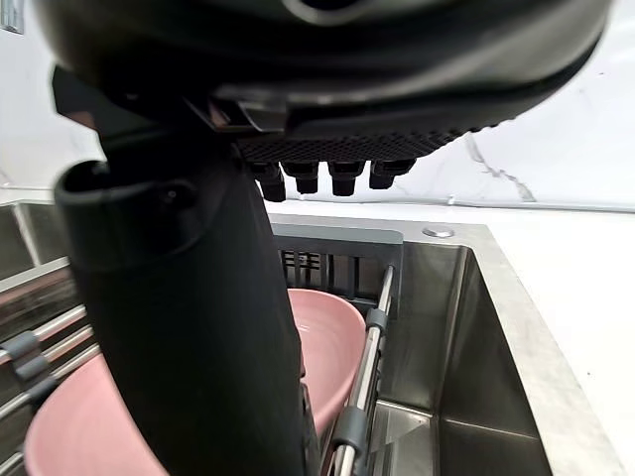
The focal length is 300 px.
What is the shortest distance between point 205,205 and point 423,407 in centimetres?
36.3

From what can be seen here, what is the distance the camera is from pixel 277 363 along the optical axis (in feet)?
0.230

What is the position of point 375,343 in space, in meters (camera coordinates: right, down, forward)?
(0.030, 0.057, 0.168)

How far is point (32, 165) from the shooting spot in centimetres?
63.3

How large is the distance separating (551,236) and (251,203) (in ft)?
1.340

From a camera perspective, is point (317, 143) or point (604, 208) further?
point (604, 208)

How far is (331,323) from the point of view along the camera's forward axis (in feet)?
0.729

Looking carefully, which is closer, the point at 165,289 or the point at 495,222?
the point at 165,289

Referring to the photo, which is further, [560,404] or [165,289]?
[560,404]

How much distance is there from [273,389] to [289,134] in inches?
2.23

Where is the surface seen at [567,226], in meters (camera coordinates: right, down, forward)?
(0.302, -0.019, 0.367)

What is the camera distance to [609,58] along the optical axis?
0.307 m

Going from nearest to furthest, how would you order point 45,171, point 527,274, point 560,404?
point 560,404, point 527,274, point 45,171

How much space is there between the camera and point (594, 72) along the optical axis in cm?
31.5

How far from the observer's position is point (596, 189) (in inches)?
13.64

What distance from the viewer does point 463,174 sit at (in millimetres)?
384

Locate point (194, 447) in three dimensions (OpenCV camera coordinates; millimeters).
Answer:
(-27, 43, 63)

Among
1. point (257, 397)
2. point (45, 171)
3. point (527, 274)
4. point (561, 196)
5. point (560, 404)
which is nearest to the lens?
point (257, 397)

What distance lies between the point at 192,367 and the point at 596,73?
1.507 ft

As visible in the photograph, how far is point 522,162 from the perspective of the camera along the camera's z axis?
1.184 ft

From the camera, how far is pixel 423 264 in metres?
0.275

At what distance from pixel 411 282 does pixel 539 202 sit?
0.723ft

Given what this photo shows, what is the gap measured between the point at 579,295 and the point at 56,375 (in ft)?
1.320
